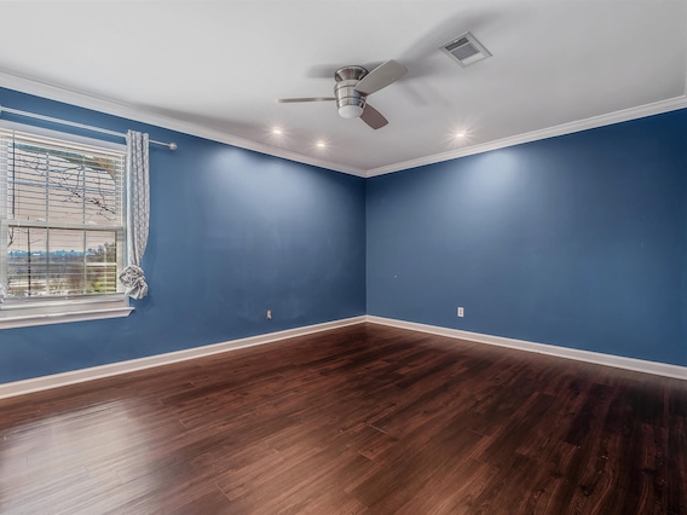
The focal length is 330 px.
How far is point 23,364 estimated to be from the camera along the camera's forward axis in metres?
2.72

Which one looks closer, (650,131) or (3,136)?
(3,136)

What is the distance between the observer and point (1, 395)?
260 centimetres

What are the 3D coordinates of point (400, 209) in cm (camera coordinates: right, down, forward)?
(93, -78, 541)

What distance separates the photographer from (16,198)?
272 centimetres

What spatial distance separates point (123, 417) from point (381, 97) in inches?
133

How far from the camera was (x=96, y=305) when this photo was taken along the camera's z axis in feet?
10.3

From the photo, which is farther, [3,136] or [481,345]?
[481,345]

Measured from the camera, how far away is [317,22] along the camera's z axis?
2108mm

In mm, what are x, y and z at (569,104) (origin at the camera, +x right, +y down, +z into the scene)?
(2232, -1517, 3345)

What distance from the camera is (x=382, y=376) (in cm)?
319

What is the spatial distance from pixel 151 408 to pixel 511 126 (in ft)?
14.9

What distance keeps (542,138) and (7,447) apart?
5.55 meters

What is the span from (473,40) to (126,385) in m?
3.92

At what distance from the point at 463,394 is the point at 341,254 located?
3.09m

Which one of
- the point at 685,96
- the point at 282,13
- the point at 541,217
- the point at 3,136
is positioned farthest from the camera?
the point at 541,217

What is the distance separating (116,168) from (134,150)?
0.86ft

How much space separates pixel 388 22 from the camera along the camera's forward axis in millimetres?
2122

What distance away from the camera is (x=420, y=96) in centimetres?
312

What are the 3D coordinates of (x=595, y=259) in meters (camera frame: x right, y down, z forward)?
(2.76, 0.02, 3.70)

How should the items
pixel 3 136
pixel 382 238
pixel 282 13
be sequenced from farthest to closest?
pixel 382 238, pixel 3 136, pixel 282 13

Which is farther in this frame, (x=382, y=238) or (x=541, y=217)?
(x=382, y=238)

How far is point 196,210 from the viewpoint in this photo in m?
3.78
